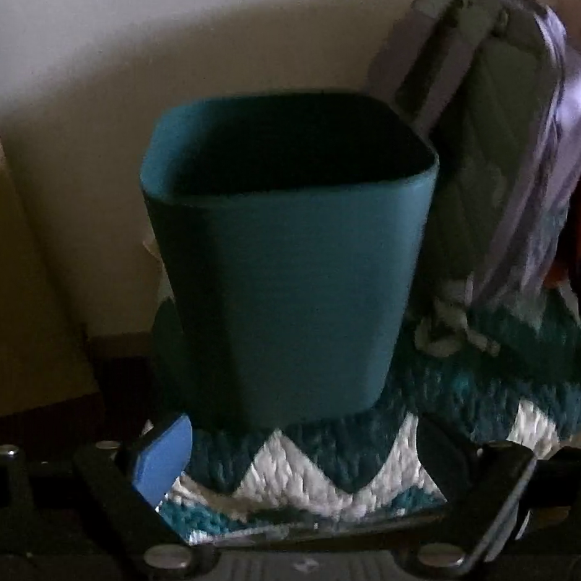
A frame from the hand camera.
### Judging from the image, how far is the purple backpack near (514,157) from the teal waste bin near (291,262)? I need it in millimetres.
280

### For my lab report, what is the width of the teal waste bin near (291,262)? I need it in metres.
0.189

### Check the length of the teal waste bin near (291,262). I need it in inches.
13.3

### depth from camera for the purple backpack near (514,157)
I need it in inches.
16.8

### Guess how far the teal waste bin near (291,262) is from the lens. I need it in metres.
0.313

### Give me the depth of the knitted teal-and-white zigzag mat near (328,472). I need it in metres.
0.458

